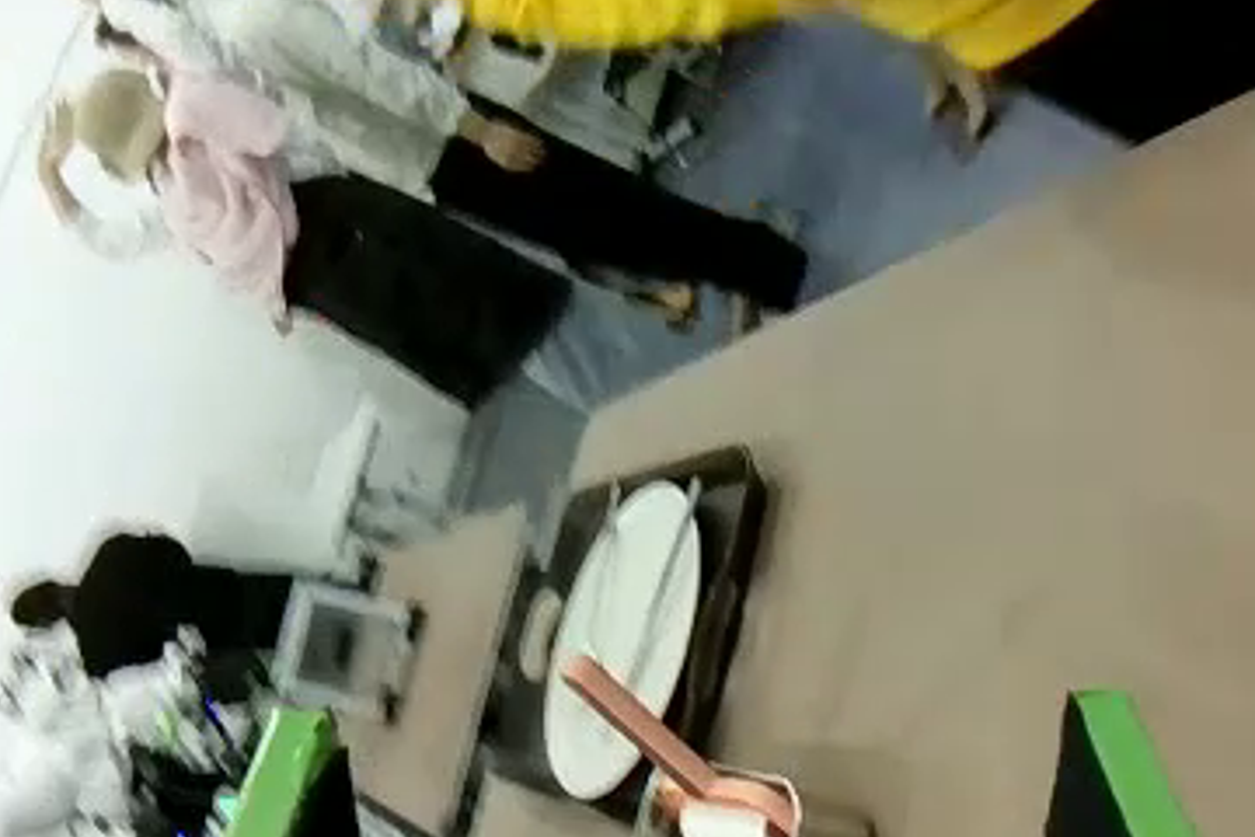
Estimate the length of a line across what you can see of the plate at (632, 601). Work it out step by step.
Real size ≈ 25.9 cm
Edges: (582, 799), (661, 481)
Size in pixels = √((661 − 582)² + (799 − 481)²) = 328 px
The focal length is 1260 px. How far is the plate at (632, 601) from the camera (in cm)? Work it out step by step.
Depth = focal length × real size / size in pixels = 1260 × 25.9 / 328 = 99.5 cm
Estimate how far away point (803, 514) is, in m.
0.827
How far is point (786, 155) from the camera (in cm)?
340.4
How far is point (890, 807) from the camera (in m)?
0.632
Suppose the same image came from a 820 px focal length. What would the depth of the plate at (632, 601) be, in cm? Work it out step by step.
Depth = focal length × real size / size in pixels = 820 × 25.9 / 328 = 64.8 cm
